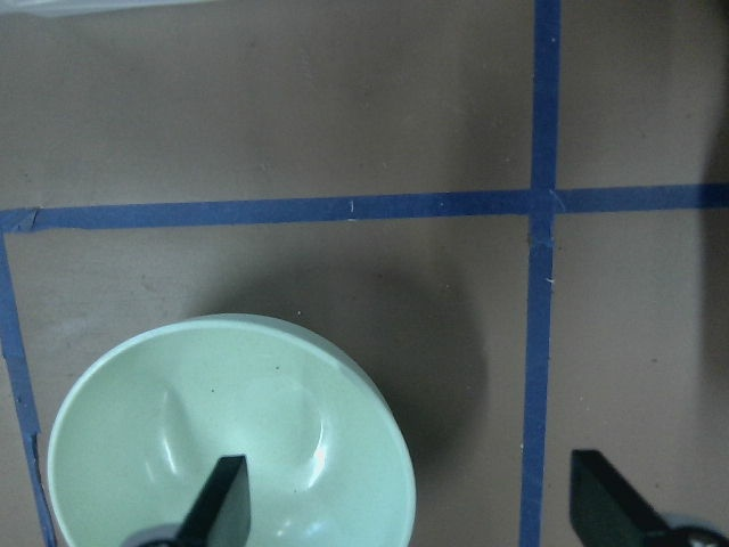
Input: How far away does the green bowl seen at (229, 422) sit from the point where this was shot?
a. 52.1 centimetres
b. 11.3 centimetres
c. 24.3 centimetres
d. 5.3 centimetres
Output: c
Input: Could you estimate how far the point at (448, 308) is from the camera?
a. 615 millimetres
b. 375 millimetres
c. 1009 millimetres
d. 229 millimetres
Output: d
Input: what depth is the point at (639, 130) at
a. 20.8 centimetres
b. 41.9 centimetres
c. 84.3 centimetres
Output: a
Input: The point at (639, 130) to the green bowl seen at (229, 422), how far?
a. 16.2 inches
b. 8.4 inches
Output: b
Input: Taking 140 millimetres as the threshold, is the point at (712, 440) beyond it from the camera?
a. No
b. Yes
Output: b
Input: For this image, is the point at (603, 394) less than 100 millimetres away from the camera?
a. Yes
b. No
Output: b
